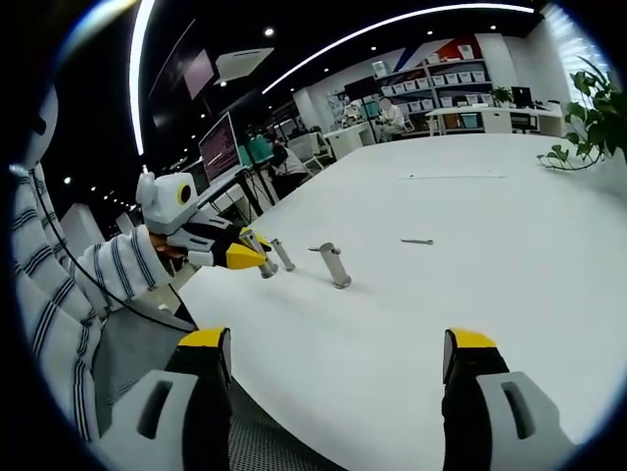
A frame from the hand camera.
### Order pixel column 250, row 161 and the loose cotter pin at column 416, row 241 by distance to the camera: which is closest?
the loose cotter pin at column 416, row 241

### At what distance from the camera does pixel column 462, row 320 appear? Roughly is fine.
roughly 0.17 m

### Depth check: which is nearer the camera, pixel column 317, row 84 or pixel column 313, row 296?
pixel column 313, row 296

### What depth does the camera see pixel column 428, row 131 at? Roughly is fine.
roughly 3.88 m

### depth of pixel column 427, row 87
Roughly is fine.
roughly 3.40 m

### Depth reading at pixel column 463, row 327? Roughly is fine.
roughly 0.16 m

